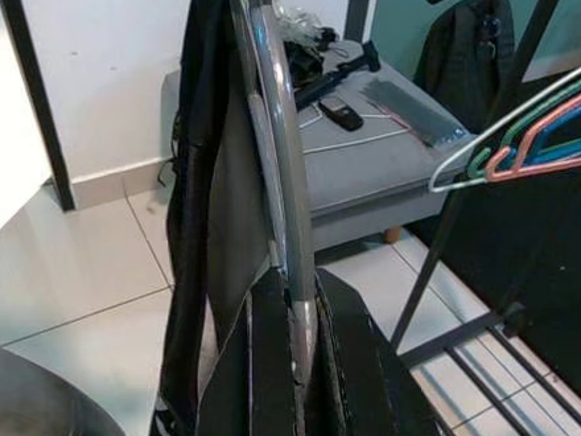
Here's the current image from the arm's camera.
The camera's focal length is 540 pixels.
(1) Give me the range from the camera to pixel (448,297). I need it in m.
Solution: 1.225 m or so.
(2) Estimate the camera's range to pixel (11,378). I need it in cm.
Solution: The camera is 39.4 cm from pixel (11,378).
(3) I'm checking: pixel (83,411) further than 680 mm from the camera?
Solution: no
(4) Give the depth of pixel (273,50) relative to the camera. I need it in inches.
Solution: About 3.4 in from the camera.
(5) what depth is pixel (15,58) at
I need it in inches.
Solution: Estimated at 42.8 in.
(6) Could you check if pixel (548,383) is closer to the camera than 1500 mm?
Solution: yes
